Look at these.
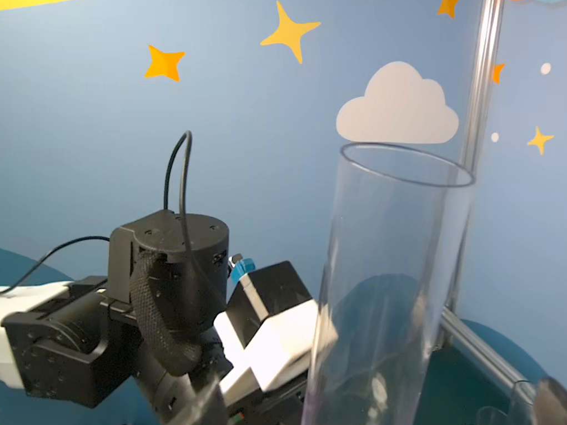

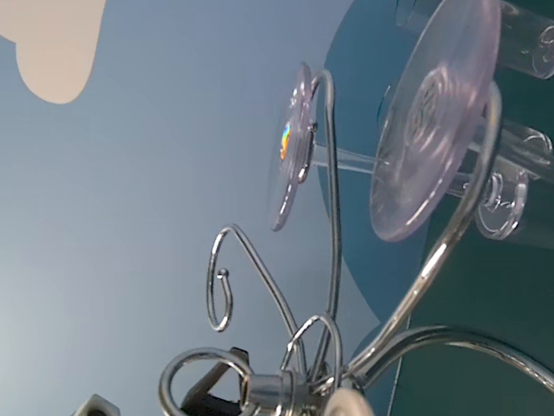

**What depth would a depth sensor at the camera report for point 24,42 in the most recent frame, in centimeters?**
76.0 cm

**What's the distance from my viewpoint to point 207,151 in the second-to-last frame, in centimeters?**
69.0 cm

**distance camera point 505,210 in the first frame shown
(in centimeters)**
75.5 cm

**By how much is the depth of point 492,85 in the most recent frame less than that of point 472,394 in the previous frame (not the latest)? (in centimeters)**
66.0 cm

